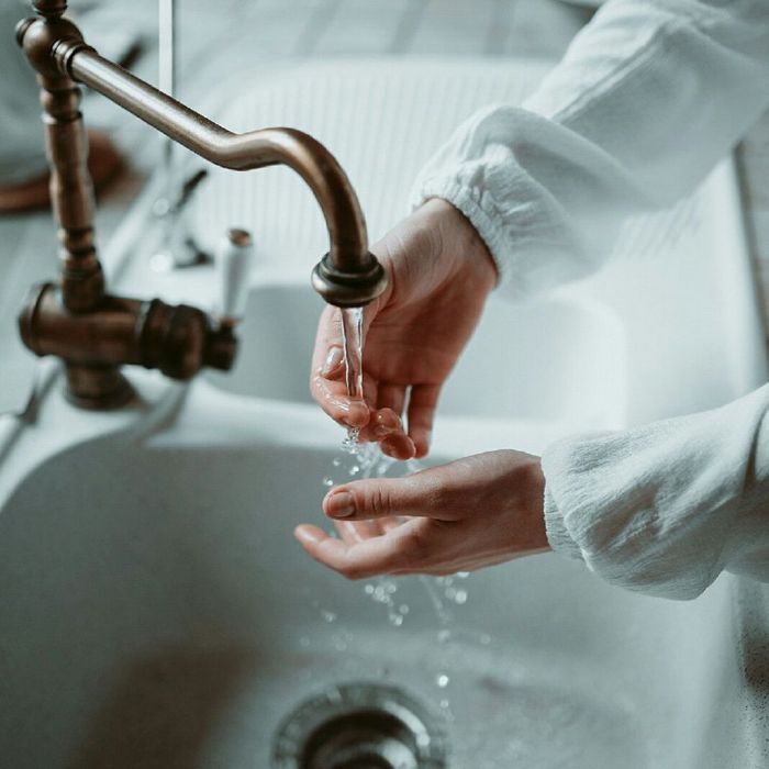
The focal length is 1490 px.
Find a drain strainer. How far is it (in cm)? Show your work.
Location: (360, 732)
Endpoints: (277, 734), (442, 730)
Apparent span = √((442 - 277)² + (734 - 730)²) = 165 px
Real span ≈ 11.3 cm
Distance from the camera = focal length · real span / apparent span = 1490 · 11.3 / 165 = 102.0 cm
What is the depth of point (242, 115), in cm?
127.6
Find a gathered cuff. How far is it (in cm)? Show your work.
Location: (558, 530)
Endpoints: (545, 483), (575, 559)
Apparent span = √((575 - 545)² + (559 - 483)²) = 82 px
Real span ≈ 4.6 cm
Distance from the camera = focal length · real span / apparent span = 1490 · 4.6 / 82 = 83.6 cm
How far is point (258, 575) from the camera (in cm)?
107.5
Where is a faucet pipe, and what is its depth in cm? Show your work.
Location: (249, 155)
Endpoints: (22, 36), (385, 277)
Apparent span = √((385 - 22)² + (277 - 36)²) = 436 px
Real span ≈ 20.0 cm
Distance from the camera = focal length · real span / apparent span = 1490 · 20.0 / 436 = 68.3 cm
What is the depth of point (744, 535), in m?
0.796
